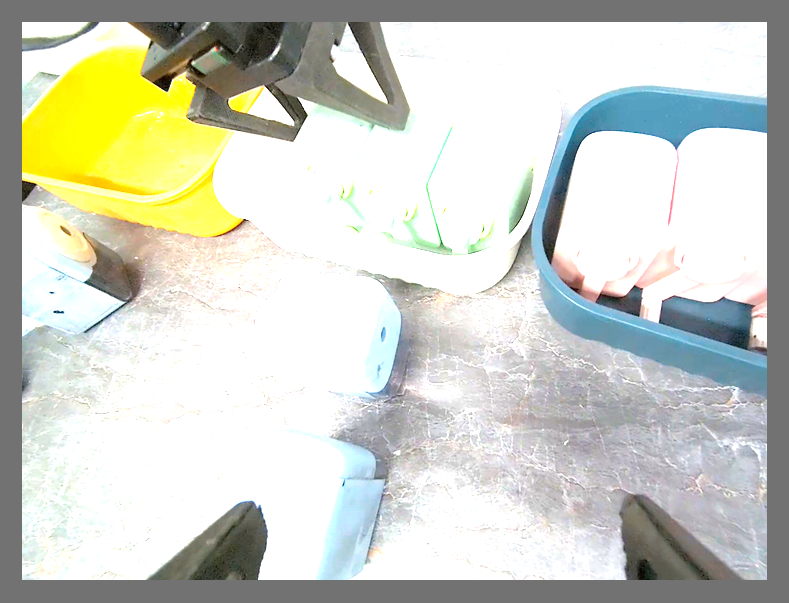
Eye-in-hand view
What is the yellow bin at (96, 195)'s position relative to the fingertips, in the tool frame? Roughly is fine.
283 millimeters left, 43 millimeters up, 243 millimeters forward
